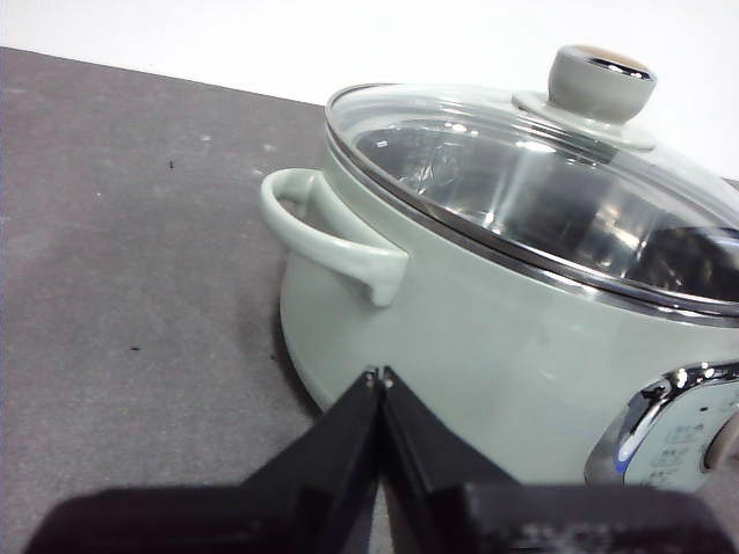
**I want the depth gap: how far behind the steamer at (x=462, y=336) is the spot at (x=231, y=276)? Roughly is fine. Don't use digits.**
one hundred sixty-six millimetres

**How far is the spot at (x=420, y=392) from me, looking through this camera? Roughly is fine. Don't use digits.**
two hundred ten millimetres

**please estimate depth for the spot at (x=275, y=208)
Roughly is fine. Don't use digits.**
two hundred three millimetres

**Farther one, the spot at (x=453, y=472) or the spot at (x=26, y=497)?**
the spot at (x=26, y=497)

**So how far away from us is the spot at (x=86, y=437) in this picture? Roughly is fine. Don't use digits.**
two hundred thirty-eight millimetres

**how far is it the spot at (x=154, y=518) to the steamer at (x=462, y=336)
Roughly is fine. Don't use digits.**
one hundred fifty millimetres

